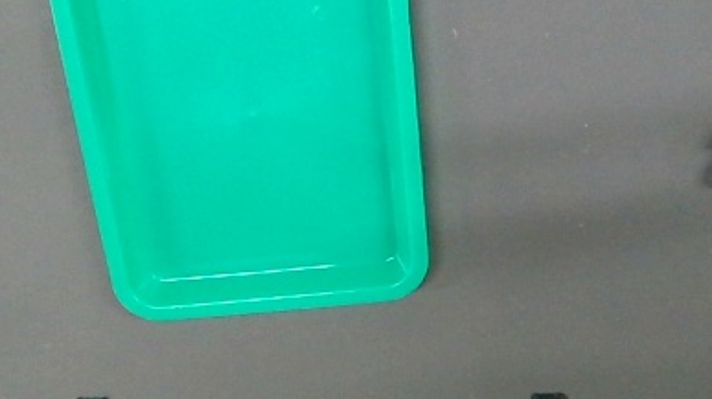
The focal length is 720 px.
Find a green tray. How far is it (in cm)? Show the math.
Location: (230, 26)
Endpoints: (75, 118), (414, 84)
Apparent span = √((414 - 75)² + (118 - 84)²) = 341 px
Actual span ≈ 26.4 cm
Distance = focal length × actual span / apparent span = 720 × 26.4 / 341 = 55.7 cm
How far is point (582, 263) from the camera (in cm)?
62.0
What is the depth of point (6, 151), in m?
0.590
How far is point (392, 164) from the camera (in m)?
0.581
